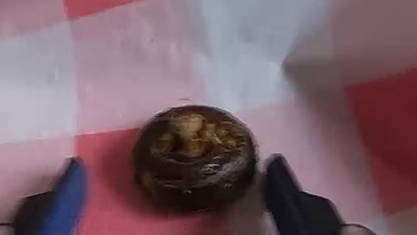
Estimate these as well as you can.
the rough tan crown located at (190, 131) camera distance: 11 centimeters.
